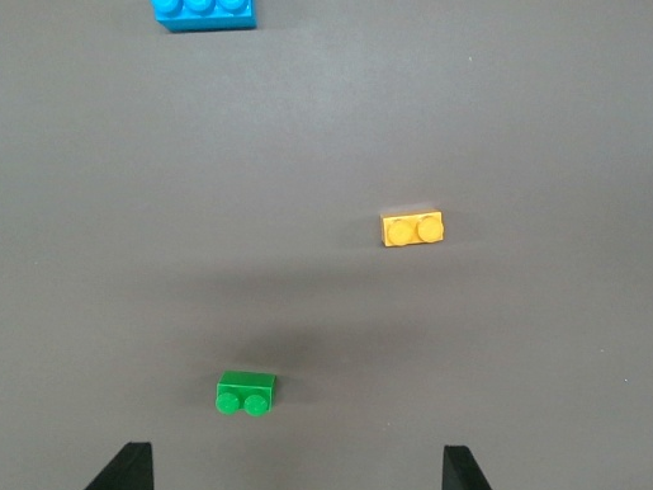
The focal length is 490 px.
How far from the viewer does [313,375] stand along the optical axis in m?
0.595

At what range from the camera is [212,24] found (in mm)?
509

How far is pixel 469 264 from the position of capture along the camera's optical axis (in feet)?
1.875

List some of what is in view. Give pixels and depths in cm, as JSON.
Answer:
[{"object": "green two-stud brick", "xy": [247, 392], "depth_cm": 56.0}, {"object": "yellow block", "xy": [410, 229], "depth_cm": 52.4}, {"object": "blue three-stud brick", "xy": [203, 4], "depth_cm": 48.0}]

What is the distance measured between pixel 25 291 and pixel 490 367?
22.15 inches

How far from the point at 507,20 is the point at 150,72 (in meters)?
0.383

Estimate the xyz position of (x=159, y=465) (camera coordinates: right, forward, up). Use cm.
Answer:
(-21.5, 61.5, -28.2)

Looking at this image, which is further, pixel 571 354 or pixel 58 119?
pixel 571 354

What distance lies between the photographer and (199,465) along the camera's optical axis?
0.616 m

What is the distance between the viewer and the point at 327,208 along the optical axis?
559mm

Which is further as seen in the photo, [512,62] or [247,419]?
[247,419]

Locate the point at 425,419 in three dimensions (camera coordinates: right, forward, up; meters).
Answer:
(0.125, 0.606, -0.220)

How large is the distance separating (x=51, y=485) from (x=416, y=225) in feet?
1.866

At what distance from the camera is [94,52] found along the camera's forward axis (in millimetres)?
529

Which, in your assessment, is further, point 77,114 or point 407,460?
point 407,460

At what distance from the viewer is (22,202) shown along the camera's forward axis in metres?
0.556

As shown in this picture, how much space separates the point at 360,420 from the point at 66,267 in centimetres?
39.8

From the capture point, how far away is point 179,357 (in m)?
0.590
